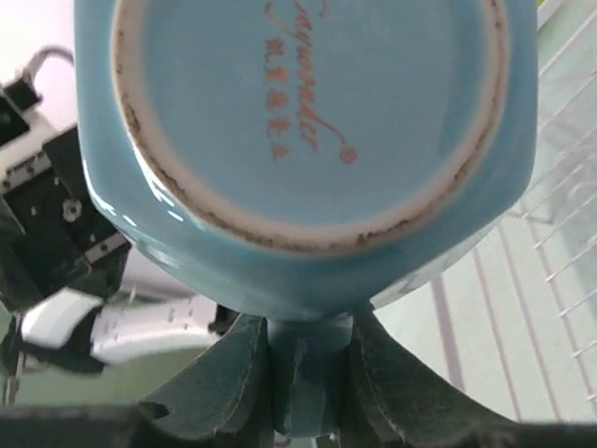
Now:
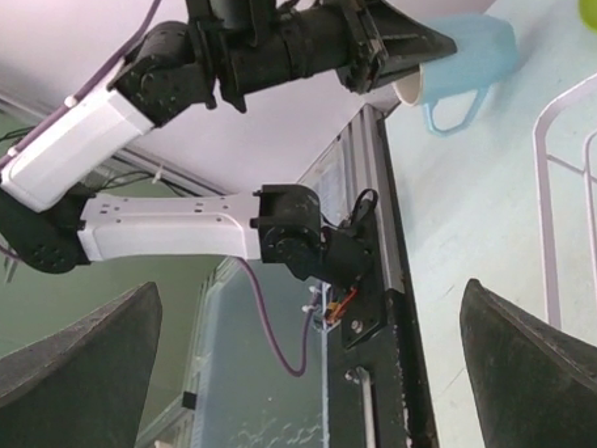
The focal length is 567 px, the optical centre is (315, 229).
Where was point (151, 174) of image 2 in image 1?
[127, 295]
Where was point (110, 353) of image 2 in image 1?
on the gripper
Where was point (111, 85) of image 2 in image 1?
moved
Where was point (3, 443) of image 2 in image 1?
on the gripper
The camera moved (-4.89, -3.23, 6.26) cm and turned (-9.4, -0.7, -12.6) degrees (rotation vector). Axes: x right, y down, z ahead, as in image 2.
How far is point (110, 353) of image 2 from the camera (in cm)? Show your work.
In image 1: it moves with the camera, so can't triangulate
Estimated depth: about 10.9 cm
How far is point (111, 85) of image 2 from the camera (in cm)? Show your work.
In image 1: it moved, so can't triangulate
Estimated depth: about 47.1 cm
